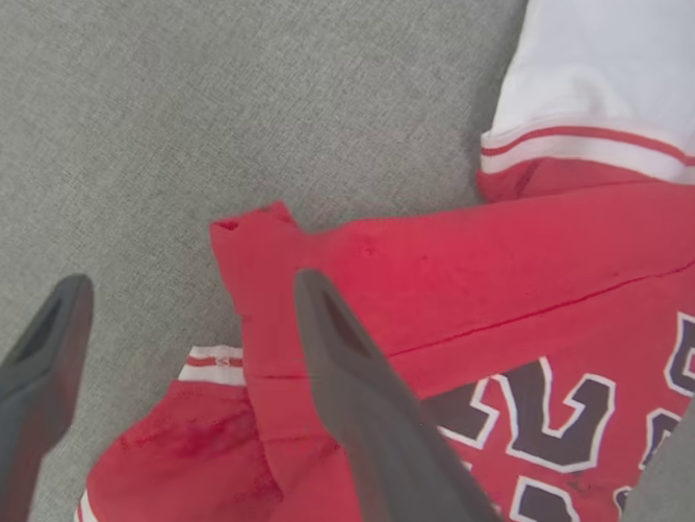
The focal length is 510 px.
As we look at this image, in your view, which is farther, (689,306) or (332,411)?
(689,306)

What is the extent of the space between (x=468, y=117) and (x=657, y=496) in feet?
0.61

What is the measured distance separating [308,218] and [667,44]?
168mm

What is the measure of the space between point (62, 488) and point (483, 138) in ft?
0.77

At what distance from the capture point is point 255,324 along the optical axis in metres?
0.19

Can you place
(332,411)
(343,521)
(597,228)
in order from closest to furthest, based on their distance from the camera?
(332,411) → (343,521) → (597,228)

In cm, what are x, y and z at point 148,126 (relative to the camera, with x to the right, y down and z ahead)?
(-8.8, -6.1, 21.5)

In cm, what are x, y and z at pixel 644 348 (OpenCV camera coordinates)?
(10.8, 3.2, 21.7)

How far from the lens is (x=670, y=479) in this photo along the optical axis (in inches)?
10.11

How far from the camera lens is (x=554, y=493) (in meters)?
0.21

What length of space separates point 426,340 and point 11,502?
0.15 m

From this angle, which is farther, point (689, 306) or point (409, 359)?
point (689, 306)

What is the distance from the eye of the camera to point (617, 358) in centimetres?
21.4

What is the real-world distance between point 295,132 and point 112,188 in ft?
0.28

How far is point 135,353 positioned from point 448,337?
12.8 cm

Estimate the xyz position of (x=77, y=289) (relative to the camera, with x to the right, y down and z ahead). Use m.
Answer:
(-0.049, 0.005, 0.085)

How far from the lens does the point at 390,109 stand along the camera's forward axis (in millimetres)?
229

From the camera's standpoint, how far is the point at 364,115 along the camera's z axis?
0.23 m

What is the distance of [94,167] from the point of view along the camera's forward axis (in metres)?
0.21

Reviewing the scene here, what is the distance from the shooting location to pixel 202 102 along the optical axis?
0.717 feet

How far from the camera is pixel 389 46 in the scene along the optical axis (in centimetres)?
23.0

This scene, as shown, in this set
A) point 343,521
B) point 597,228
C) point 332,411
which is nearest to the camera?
point 332,411
